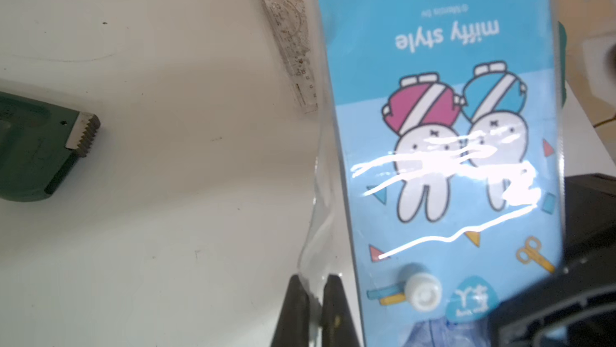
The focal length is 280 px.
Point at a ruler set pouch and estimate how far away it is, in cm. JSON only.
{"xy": [434, 23], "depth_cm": 9.0}
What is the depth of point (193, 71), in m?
0.255
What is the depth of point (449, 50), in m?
0.092
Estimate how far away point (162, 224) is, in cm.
20.7
